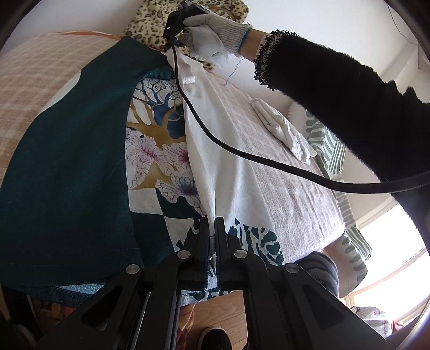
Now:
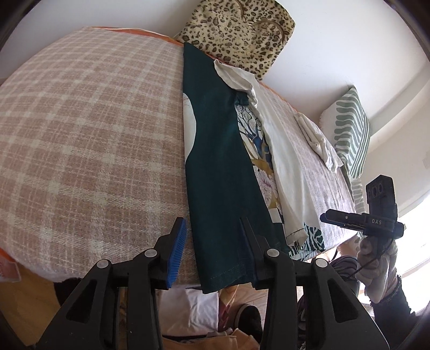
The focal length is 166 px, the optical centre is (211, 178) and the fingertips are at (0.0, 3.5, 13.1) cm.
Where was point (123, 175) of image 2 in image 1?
out of view
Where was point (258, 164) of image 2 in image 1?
[144, 129]
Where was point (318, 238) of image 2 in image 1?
[270, 246]
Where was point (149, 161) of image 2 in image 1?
[8, 129]
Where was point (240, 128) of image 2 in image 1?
[138, 95]
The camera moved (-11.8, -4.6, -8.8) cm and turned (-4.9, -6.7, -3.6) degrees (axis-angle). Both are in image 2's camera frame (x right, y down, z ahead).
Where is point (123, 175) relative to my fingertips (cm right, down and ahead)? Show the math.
In image 1: out of view, so can't triangulate
Depth ≈ 13.7 cm
Right of the camera ≈ -8.1 cm
Down from the camera ≈ -0.3 cm
From the fingertips = (right, down, depth) - fingertips = (-8.1, -0.3, 13.7) - (0.0, 3.5, 13.1) = (-8.1, -3.8, 0.6) cm
If I closed now, would that point be between the fingertips? no
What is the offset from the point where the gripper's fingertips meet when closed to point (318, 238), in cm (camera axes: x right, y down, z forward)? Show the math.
In image 1: (270, 246)
Lens distortion: too large to triangulate
Depth ≈ 23.2 cm
Right of the camera ≈ 18.7 cm
Down from the camera ≈ 10.4 cm
From the fingertips = (right, down, depth) - fingertips = (18.7, 10.4, 23.2) - (0.0, 3.5, 13.1) = (18.7, 6.9, 10.1) cm
If I closed now, would that point be between the fingertips? no
